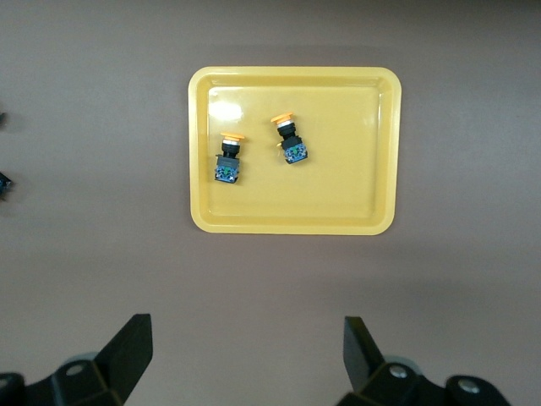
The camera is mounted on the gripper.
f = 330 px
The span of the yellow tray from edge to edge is 337 millimetres.
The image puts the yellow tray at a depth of 560 millimetres.
